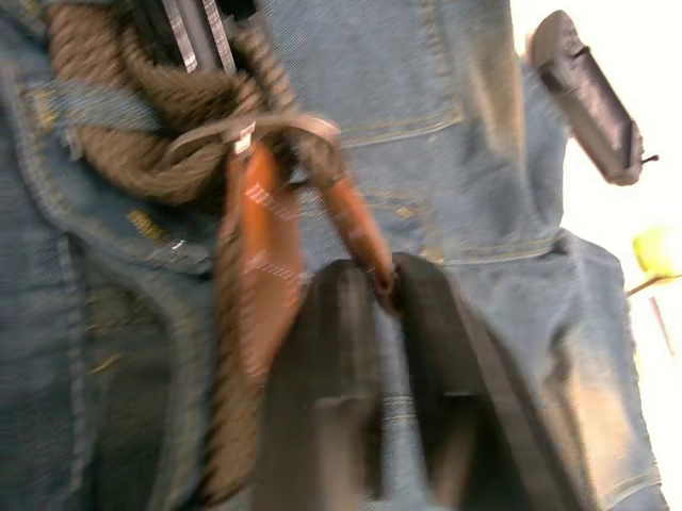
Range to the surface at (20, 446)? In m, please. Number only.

0.099

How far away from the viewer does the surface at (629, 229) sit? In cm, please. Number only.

49.1

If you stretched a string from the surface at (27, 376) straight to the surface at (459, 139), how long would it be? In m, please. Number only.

0.246

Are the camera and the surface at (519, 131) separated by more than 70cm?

No

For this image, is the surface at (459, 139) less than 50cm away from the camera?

Yes

